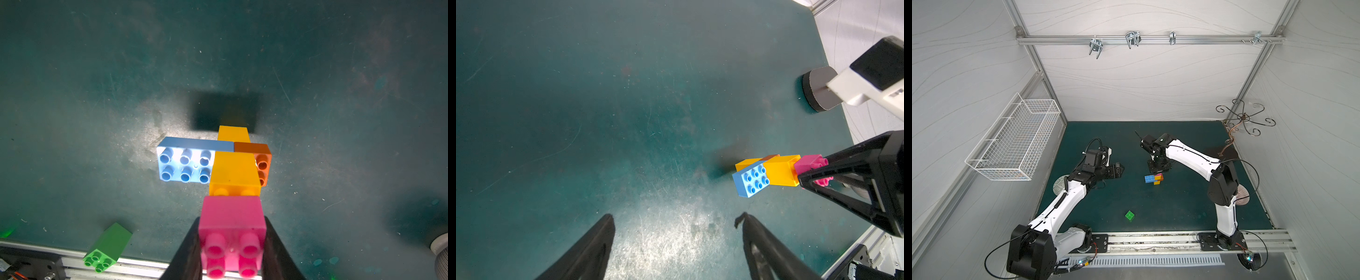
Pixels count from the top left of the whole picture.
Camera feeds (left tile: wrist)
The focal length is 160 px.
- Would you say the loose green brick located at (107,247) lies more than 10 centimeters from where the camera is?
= yes
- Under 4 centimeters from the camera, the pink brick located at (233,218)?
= no
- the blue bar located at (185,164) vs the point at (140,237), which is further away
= point at (140,237)
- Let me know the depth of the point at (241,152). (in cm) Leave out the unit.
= 12.5
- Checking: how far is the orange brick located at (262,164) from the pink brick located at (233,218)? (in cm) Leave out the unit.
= 6.4
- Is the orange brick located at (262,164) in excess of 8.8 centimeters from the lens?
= yes
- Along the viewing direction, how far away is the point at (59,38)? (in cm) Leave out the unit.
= 15.1
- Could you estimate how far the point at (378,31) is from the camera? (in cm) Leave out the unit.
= 15.1
